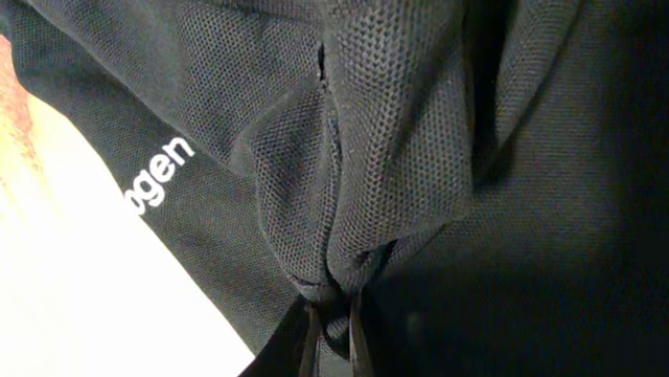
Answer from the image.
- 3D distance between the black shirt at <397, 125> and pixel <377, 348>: 43 mm
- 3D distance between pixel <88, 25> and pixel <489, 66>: 115 mm
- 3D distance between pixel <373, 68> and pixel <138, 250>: 115 mm
